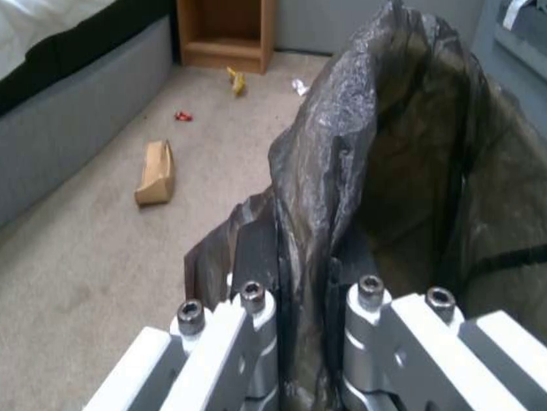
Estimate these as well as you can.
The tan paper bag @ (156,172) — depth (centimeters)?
84.5
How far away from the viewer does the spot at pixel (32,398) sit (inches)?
19.5
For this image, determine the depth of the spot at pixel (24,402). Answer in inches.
19.3
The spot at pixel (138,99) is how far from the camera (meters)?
1.169
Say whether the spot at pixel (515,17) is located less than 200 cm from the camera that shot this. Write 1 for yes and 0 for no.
1
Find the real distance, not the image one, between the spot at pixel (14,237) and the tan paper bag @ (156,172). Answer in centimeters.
33.8
